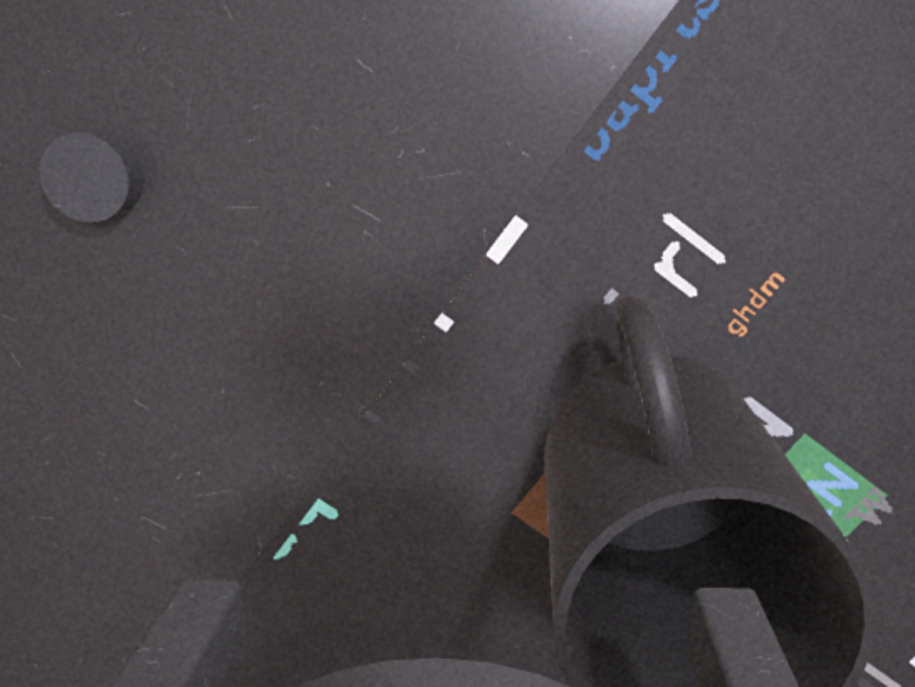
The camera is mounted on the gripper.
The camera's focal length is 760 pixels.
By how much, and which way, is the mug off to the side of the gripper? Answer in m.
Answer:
Right 0.076 m
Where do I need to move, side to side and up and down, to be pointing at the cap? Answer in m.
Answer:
Left 0.132 m, then up 0.083 m
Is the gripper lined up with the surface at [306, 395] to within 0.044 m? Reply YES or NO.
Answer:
NO
